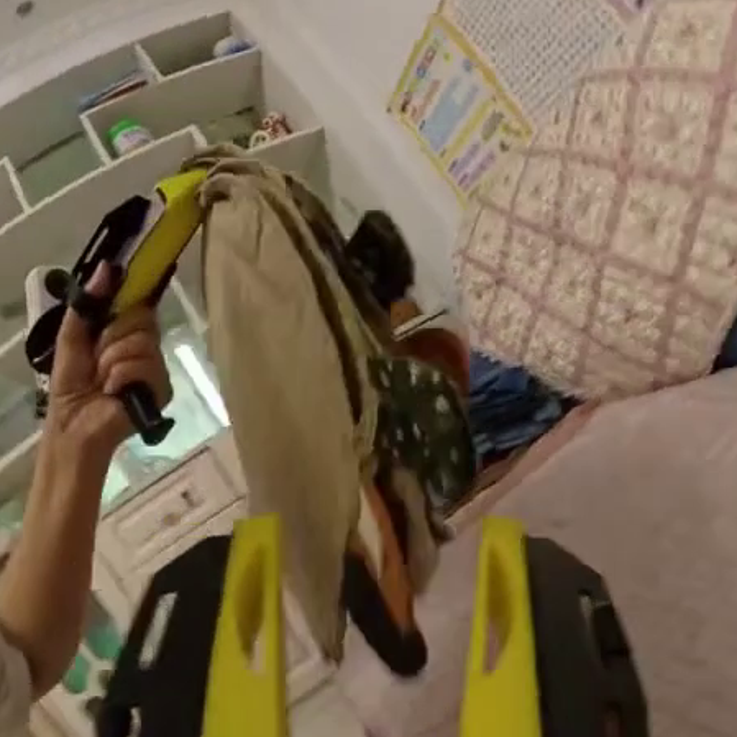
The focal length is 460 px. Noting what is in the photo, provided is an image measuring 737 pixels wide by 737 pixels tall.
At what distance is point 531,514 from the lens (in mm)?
659

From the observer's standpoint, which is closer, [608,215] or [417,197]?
[608,215]

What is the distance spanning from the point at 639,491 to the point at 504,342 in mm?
755

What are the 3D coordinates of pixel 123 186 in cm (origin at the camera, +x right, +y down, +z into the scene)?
(-116.9, -96.2, 211.0)

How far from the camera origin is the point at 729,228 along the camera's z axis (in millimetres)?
591

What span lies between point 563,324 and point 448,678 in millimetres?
834

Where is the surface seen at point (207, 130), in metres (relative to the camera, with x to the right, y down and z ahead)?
(-0.887, -1.392, 2.481)

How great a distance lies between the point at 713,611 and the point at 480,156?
1849 millimetres

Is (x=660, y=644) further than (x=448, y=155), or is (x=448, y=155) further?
(x=448, y=155)

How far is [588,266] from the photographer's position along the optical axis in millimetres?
910

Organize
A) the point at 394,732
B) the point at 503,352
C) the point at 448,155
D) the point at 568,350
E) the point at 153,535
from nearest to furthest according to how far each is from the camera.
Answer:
the point at 394,732
the point at 568,350
the point at 503,352
the point at 153,535
the point at 448,155

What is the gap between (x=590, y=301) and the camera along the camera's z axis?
0.92 m

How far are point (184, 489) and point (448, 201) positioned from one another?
5.325ft

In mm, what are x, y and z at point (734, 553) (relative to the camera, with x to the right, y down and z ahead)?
(317, 134, 298)

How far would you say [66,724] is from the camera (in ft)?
4.08

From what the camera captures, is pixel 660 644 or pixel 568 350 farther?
pixel 568 350

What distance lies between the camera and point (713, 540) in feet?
1.09

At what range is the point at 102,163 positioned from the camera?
202.8cm

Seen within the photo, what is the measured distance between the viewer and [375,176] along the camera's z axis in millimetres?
2172

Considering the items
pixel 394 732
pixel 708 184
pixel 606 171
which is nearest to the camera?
pixel 394 732

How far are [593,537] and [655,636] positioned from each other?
234 millimetres

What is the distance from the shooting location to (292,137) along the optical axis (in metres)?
2.17

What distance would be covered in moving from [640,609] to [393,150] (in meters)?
2.27
